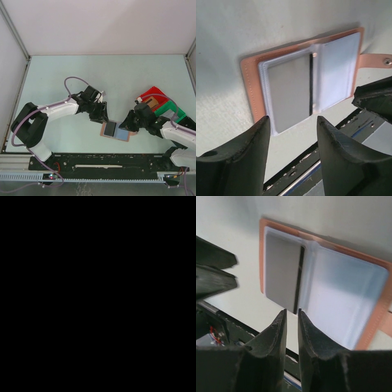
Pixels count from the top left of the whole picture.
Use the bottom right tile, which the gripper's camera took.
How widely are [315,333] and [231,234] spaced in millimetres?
223

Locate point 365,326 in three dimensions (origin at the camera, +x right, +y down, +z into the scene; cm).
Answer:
(6.5, 2.9, 16.1)

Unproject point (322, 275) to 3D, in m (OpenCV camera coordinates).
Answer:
(0.027, -0.018, 0.174)

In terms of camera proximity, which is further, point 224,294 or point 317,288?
point 224,294

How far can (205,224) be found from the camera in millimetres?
295

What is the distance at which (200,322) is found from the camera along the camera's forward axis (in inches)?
17.71

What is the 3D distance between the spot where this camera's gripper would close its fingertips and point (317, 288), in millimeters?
48

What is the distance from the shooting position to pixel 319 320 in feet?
0.644

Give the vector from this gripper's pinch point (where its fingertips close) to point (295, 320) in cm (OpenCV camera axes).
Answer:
(0.4, 1.9, 8.7)

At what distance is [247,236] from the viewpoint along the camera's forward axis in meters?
0.236

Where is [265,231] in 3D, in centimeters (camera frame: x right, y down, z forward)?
(-3.2, -7.2, 20.3)

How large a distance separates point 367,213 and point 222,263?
15.2 cm

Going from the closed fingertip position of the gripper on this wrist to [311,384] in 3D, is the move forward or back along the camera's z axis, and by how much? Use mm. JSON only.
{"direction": "back", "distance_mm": 90}

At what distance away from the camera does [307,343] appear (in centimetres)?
8.0

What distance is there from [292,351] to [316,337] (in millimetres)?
202

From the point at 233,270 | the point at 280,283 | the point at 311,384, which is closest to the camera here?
the point at 311,384

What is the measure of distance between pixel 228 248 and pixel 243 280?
0.056 meters

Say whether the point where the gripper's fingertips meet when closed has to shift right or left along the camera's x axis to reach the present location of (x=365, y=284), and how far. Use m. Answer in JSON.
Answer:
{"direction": "right", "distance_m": 0.062}

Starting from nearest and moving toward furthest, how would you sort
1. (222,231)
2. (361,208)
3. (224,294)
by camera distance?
(361,208), (222,231), (224,294)

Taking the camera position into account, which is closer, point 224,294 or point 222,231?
point 222,231

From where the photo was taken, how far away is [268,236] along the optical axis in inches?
7.97

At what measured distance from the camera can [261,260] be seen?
0.764 ft

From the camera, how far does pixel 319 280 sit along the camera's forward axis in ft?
0.581

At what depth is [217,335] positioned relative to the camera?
18.35 inches

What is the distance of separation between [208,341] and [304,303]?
39.7 centimetres

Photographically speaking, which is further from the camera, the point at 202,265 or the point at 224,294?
the point at 224,294

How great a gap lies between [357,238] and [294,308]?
110 millimetres
